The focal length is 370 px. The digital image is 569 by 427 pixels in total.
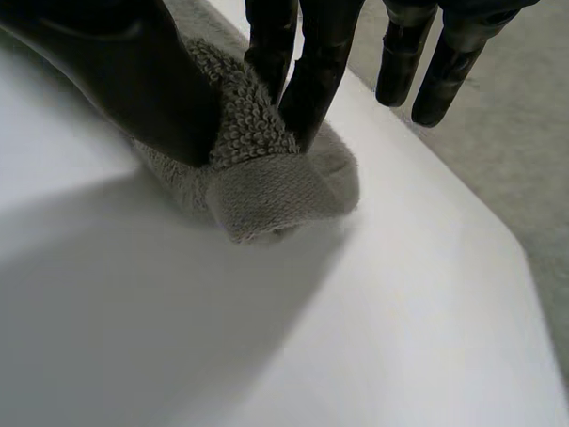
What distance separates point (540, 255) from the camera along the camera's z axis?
0.577 m

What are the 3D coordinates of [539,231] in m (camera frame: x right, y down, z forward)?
(0.391, 0.028, 0.568)

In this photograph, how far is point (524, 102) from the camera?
1.727 ft

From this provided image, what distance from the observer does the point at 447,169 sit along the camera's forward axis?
58.7 cm

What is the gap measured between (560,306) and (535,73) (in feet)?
1.180

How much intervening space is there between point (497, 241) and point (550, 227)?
0.387ft

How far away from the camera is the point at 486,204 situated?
0.587 m

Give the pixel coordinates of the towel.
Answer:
(266,180)

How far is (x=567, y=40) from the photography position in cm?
48.6

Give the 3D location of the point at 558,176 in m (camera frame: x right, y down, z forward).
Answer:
(0.397, -0.054, 0.536)

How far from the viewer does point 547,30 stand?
49.1 centimetres

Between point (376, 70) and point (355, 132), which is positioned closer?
point (355, 132)

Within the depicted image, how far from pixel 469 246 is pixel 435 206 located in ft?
0.201

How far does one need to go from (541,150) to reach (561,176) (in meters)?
0.046

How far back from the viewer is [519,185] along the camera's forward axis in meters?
0.561

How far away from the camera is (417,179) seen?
0.484m
